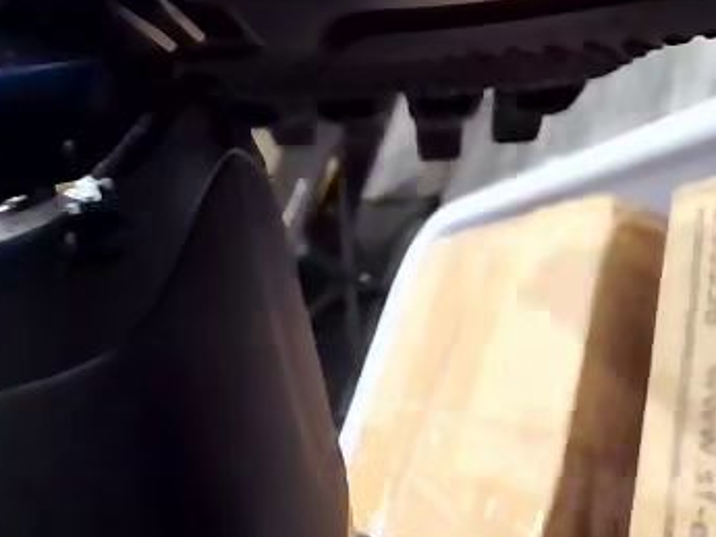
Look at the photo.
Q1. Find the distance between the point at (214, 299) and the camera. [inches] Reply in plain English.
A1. Depth: 2.5 inches.

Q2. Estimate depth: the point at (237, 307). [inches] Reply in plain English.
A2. Close to 2.7 inches.

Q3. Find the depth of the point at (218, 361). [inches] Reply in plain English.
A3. 2.6 inches.

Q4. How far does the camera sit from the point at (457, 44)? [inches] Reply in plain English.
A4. Roughly 2.6 inches.

